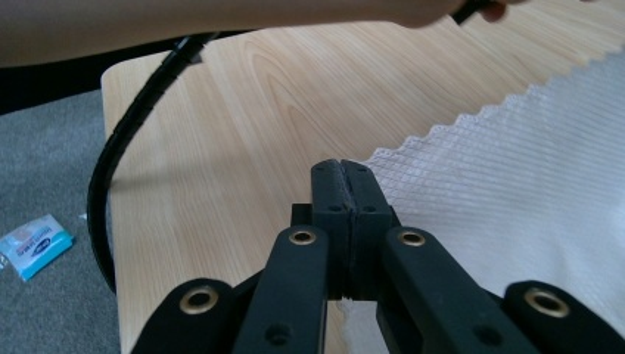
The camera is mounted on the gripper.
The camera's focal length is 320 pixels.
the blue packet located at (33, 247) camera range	34 in
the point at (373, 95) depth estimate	11 in
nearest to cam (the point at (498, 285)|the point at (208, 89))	the point at (498, 285)
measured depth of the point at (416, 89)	11 in
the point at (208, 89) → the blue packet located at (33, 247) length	37 in
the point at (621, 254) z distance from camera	7 in
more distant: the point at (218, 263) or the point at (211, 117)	the point at (211, 117)
